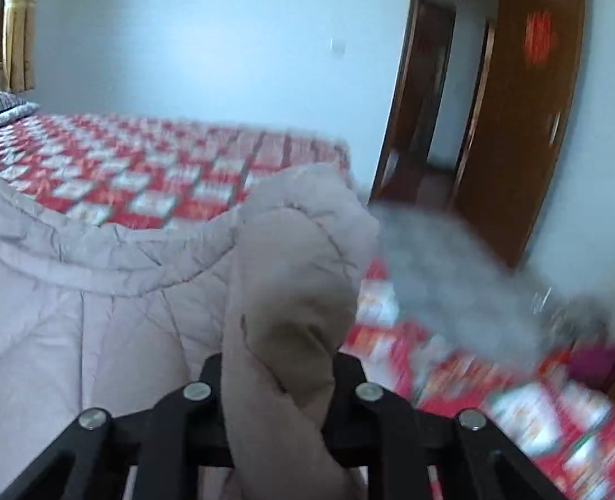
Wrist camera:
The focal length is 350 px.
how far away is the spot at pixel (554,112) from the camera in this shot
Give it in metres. Approximately 1.48 metres.
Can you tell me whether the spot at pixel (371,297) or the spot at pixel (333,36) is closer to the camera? The spot at pixel (371,297), I think.
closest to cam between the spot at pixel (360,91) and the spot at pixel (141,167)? The spot at pixel (141,167) sits closer.
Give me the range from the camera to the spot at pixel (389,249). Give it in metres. Maybe 1.92 metres.
